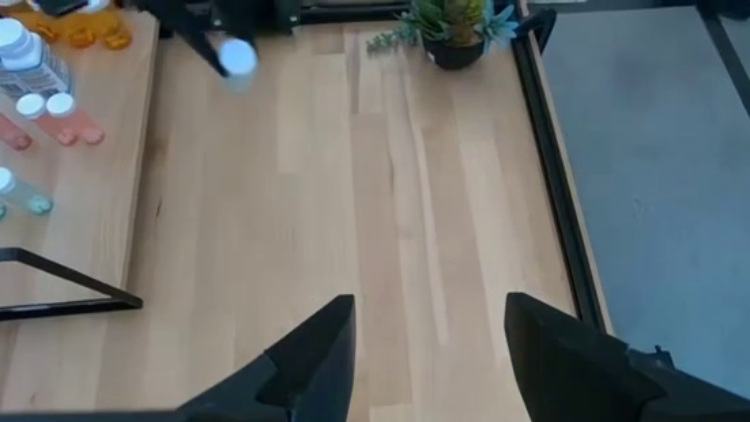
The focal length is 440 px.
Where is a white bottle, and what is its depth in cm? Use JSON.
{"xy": [29, 60], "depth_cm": 47.5}
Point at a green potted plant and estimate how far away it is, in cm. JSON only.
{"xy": [455, 26], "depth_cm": 53.4}
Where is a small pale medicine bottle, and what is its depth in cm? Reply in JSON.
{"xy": [2, 183], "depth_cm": 42.0}
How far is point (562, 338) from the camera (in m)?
0.08
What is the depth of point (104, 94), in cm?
53.7
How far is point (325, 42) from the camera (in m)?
0.63
